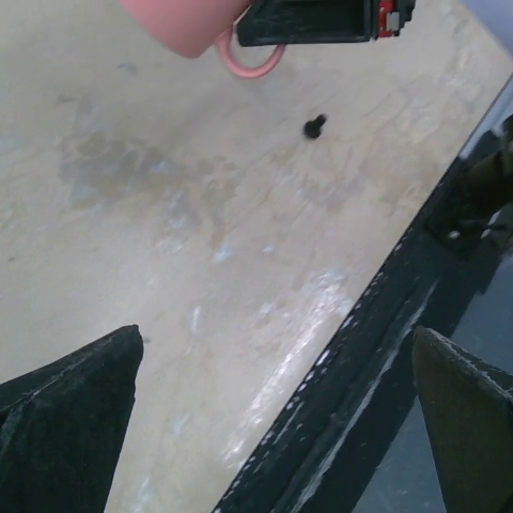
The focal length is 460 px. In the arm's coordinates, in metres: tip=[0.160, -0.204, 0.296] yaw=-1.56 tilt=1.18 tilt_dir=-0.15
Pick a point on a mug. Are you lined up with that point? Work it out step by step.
Mug: at (188, 24)
Spot straight below the gripper: (165, 378)
Error right in the picture ≈ -0.031 m (measured in the arm's xy plane; from this camera angle, the point appears right of the landing spot)
Error up in the picture ≈ 0.176 m
Picture right, in the arm's axes = (cos(yaw), sin(yaw)) = (cos(-1.56), sin(-1.56)) = (0.011, -1.000)
Picture up, in the arm's axes = (-sin(yaw), cos(yaw)) = (1.000, 0.011)
Move = error right × picture right + error up × picture up = -0.031 × (0.011, -1.000) + 0.176 × (1.000, 0.011) = (0.176, 0.033) m
Target = tip + move = (0.160, -0.204) + (0.176, 0.033) = (0.336, -0.171) m
Length of the move = √(0.176² + 0.033²) = 0.179 m
Lined up (within 0.02 m)? 0.179 ≥ 0.02, so no
